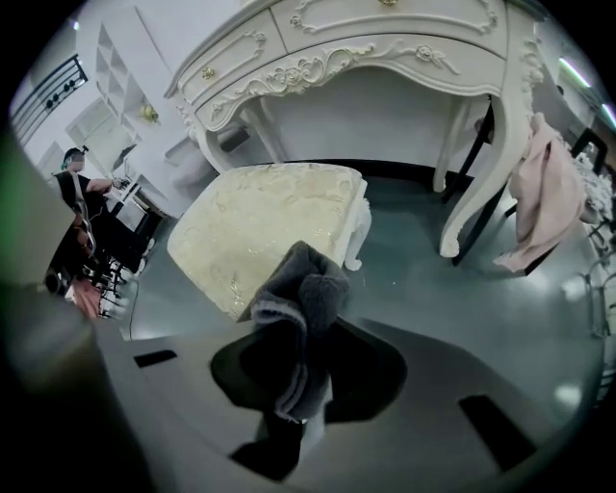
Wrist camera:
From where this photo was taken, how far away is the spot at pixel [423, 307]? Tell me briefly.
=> Somewhere near 0.405 m.
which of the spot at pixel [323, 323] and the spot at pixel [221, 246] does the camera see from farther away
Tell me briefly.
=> The spot at pixel [221, 246] is further.
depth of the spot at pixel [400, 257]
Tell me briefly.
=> Depth: 0.514 m.
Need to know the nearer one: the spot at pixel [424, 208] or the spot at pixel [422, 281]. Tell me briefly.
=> Closer: the spot at pixel [422, 281]
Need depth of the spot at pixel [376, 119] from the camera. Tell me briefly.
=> It's about 0.509 m away.
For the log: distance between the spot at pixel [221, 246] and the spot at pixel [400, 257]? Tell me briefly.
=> It comes to 0.580 m.
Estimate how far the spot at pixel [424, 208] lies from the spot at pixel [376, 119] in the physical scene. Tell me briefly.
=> The distance is about 0.470 m.
